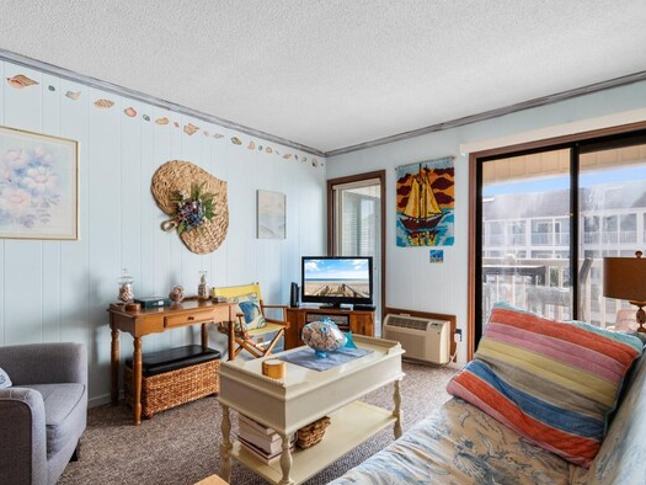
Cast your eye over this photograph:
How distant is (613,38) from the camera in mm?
2299

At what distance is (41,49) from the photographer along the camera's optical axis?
7.11 ft

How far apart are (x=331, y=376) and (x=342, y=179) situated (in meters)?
3.23

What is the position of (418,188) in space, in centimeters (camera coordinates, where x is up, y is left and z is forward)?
(57, -101, 386)

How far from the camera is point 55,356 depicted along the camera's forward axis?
186 cm

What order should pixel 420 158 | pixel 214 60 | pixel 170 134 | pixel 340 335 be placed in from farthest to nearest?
1. pixel 420 158
2. pixel 170 134
3. pixel 214 60
4. pixel 340 335

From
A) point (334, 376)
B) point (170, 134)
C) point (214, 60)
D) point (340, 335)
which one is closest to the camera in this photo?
point (334, 376)

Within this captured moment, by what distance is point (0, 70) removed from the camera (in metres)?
2.18

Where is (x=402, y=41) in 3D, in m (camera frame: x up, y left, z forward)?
(1.23, -0.48, 2.23)

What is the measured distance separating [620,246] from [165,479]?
3586 mm

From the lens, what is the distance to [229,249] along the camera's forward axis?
3525 millimetres

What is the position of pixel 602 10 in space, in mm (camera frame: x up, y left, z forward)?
(1244, -1490, 2032)

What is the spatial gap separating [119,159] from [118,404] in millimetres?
1930

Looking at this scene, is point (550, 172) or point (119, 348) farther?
point (550, 172)

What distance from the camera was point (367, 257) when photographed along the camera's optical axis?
3.79m

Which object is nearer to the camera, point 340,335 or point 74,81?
point 340,335

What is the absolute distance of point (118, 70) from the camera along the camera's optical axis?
2.46 metres

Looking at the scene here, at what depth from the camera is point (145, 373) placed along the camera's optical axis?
2.35 metres

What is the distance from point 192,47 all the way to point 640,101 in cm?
322

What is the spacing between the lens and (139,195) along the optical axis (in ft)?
9.34

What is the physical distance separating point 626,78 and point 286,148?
302 cm

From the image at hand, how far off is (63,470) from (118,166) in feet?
6.89

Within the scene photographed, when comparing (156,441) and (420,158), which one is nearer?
(156,441)
